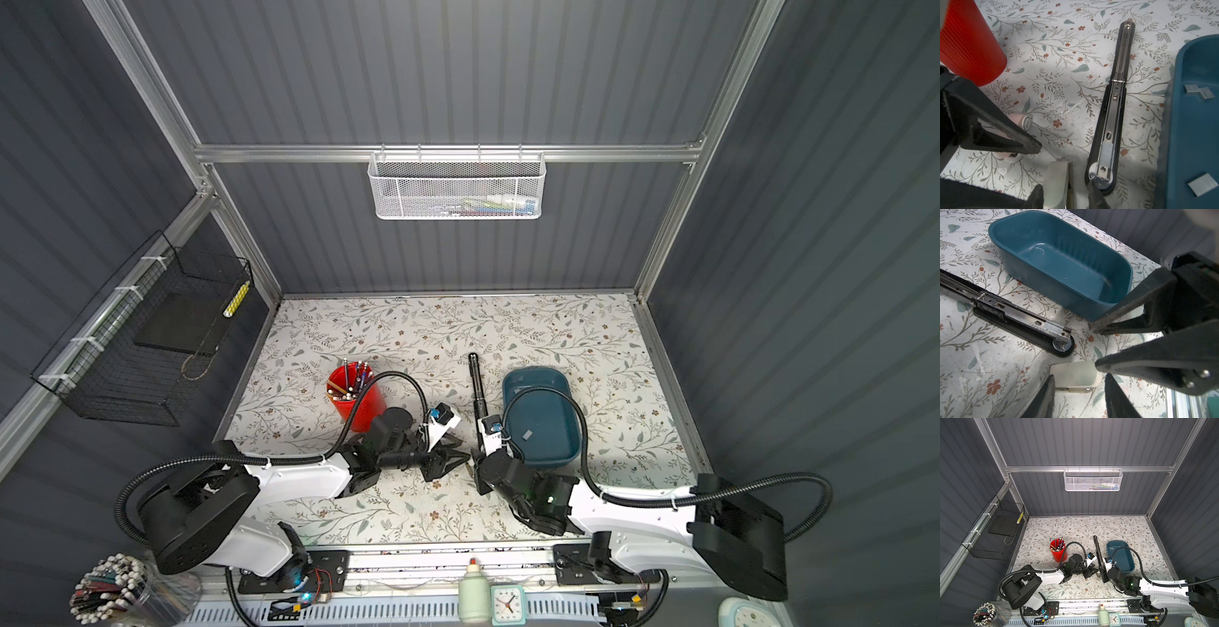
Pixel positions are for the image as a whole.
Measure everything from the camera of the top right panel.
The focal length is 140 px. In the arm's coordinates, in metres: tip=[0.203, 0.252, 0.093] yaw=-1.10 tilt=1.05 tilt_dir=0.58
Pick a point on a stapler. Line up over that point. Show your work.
Stapler: pixel (1112, 113)
Going straight down, the gripper lands at: (1076, 198)
Error right in the picture ≈ 0.053 m
Error up in the picture ≈ 0.087 m
Picture right, in the arm's axes = (cos(yaw), sin(yaw)) = (cos(-1.10), sin(-1.10)) = (0.454, -0.891)
Picture up, in the arm's axes = (-sin(yaw), cos(yaw)) = (0.891, 0.454)
Move = error right × picture right + error up × picture up = 0.053 × (0.454, -0.891) + 0.087 × (0.891, 0.454) = (0.102, -0.008) m
New position = tip + move = (0.203, 0.252) + (0.102, -0.008) = (0.305, 0.244) m
Distance to move = √(0.102² + (-0.008)²) = 0.102 m
Lined up before the move (within 0.02 m)? 0.102 ≥ 0.02, so no
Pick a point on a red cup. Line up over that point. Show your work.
Red cup: pixel (966, 44)
Going straight down, the gripper lands at: (1076, 198)
Error right in the picture ≈ -0.166 m
Error up in the picture ≈ 0.208 m
Picture right, in the arm's axes = (cos(yaw), sin(yaw)) = (cos(-1.10), sin(-1.10)) = (0.454, -0.891)
Picture up, in the arm's axes = (-sin(yaw), cos(yaw)) = (0.891, 0.454)
Move = error right × picture right + error up × picture up = -0.166 × (0.454, -0.891) + 0.208 × (0.891, 0.454) = (0.110, 0.242) m
New position = tip + move = (0.203, 0.252) + (0.110, 0.242) = (0.313, 0.494) m
Distance to move = √(0.110² + 0.242²) = 0.266 m
Lined up before the move (within 0.02 m)? 0.266 ≥ 0.02, so no
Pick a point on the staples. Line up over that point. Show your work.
Staples: pixel (1203, 184)
Going straight down, the gripper lands at: (1076, 198)
Error right in the picture ≈ 0.134 m
Error up in the picture ≈ 0.009 m
Picture right, in the arm's axes = (cos(yaw), sin(yaw)) = (cos(-1.10), sin(-1.10)) = (0.454, -0.891)
Picture up, in the arm's axes = (-sin(yaw), cos(yaw)) = (0.891, 0.454)
Move = error right × picture right + error up × picture up = 0.134 × (0.454, -0.891) + 0.009 × (0.891, 0.454) = (0.069, -0.115) m
New position = tip + move = (0.203, 0.252) + (0.069, -0.115) = (0.272, 0.137) m
Distance to move = √(0.069² + (-0.115)²) = 0.134 m
Lined up before the move (within 0.02 m)? 0.134 ≥ 0.02, so no
